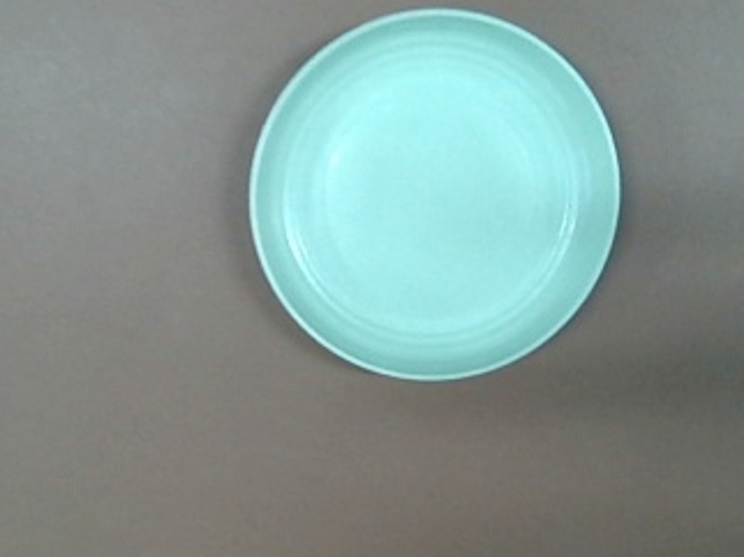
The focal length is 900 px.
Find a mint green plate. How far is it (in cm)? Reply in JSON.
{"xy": [437, 176], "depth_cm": 50.4}
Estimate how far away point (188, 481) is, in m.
0.548
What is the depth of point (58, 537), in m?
0.557
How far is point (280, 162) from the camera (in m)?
0.494
